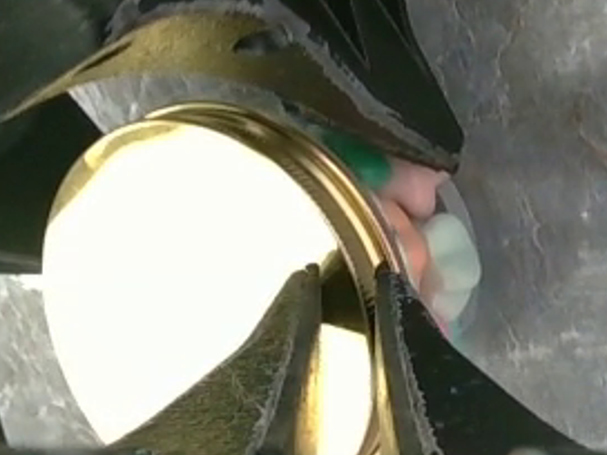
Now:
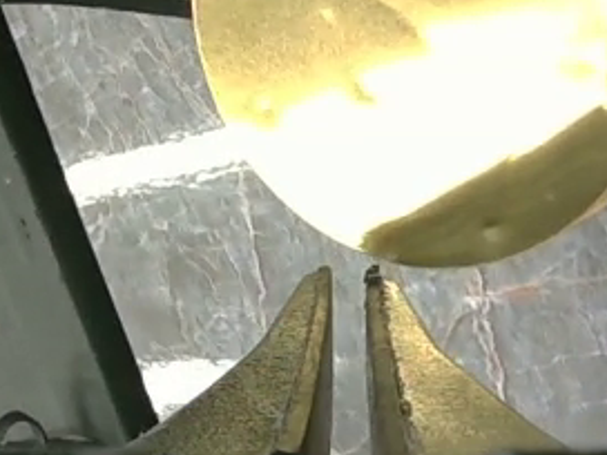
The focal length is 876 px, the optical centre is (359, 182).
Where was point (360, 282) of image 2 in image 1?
out of view
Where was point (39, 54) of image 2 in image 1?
out of view
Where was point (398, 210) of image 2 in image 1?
out of view
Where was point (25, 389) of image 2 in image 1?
out of view
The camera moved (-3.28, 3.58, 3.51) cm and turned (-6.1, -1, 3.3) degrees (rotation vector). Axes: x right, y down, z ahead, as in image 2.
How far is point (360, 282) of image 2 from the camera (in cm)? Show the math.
In image 1: out of view, so can't triangulate
Estimated depth ≈ 24.2 cm
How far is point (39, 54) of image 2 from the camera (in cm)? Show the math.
In image 1: out of view, so can't triangulate
Estimated depth ≈ 27.6 cm
